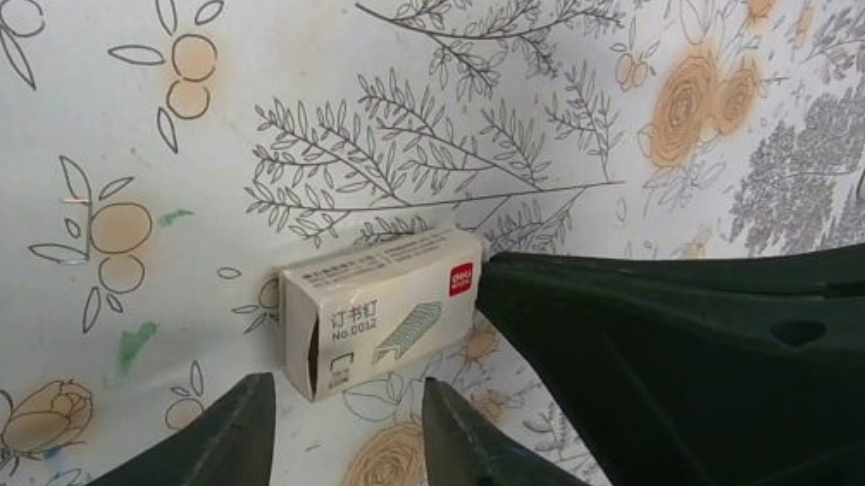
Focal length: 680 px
A gripper closing on the small whitish box near (x=364, y=312) needs an opening of about 3.2 centimeters.
